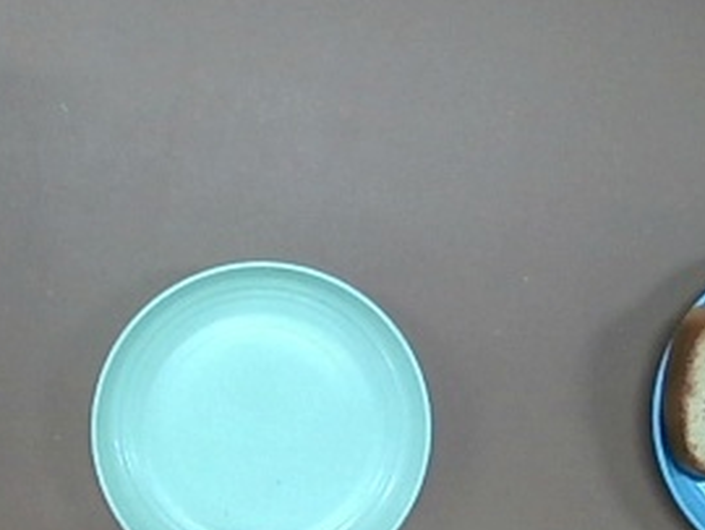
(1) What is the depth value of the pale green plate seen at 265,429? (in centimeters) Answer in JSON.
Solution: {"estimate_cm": 60.7}
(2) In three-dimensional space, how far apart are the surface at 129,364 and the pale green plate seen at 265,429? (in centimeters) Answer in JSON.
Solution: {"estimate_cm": 9.1}
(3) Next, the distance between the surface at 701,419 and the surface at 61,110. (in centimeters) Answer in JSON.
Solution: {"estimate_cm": 41.5}
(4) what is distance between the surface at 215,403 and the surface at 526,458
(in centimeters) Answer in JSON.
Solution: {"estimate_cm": 19.3}
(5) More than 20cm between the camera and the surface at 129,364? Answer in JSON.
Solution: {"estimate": true}
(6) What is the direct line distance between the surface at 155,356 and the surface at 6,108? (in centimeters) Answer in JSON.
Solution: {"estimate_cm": 17.6}
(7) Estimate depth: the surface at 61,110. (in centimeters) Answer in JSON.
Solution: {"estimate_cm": 60.3}
